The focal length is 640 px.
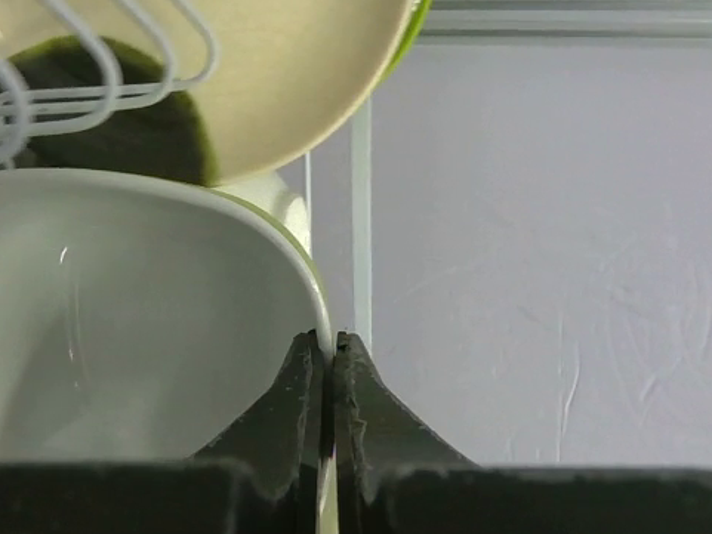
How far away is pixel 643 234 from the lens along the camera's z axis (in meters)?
0.426

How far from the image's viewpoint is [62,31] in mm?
195

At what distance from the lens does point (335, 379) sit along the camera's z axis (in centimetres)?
11.2

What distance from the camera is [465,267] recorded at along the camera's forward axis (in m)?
0.436

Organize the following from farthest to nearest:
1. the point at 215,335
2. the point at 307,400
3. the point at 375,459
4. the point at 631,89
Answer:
the point at 631,89 → the point at 215,335 → the point at 307,400 → the point at 375,459

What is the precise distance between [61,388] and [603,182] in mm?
378

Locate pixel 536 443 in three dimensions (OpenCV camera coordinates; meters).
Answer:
(0.111, 0.108, 0.395)

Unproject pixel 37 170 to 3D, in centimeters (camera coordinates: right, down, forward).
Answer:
(-7.0, -2.1, 13.8)

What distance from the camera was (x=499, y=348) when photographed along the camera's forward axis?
1.366 feet

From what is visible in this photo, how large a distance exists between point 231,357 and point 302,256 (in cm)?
4.1

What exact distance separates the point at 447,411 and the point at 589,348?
0.323 ft

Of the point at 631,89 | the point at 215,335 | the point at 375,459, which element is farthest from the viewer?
the point at 631,89

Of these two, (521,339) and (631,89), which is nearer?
(521,339)

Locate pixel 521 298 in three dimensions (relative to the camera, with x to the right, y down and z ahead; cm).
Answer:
(10.9, 2.1, 42.4)

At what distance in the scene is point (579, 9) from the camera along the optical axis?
18.29 inches

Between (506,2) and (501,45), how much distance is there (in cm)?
3.0

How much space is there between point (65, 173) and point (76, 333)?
0.154ft

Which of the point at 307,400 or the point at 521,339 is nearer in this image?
the point at 307,400

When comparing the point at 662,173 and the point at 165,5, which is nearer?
the point at 165,5

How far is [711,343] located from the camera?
1.309ft

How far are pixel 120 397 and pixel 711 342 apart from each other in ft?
1.190

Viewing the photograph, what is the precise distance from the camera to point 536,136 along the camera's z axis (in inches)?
17.97

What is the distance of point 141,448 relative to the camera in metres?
0.174
